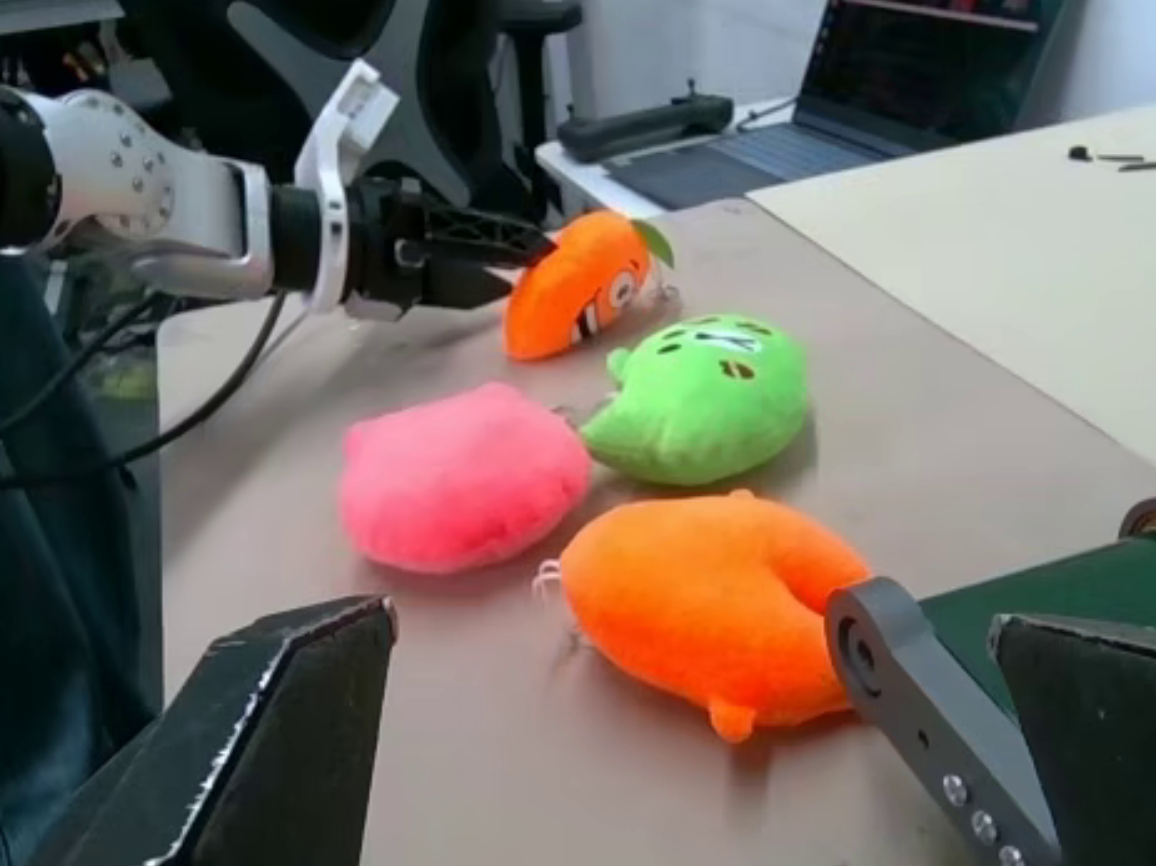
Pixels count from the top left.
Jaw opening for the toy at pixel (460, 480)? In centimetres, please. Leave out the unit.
9.5
